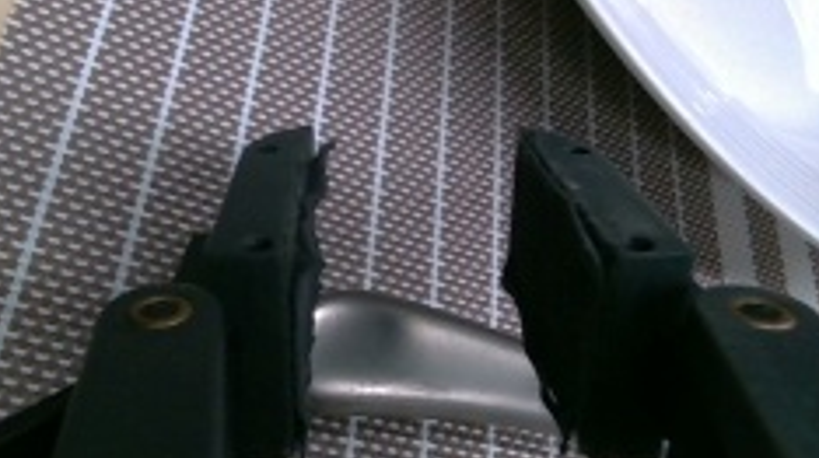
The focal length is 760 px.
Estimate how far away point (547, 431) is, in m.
0.12
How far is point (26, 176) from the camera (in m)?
0.10
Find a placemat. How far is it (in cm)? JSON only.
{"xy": [190, 1], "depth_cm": 12.7}
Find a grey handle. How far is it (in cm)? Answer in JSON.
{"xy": [418, 368], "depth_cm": 9.7}
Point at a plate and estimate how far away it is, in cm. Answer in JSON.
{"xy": [806, 1], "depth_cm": 22.7}
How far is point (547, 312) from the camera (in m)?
0.09
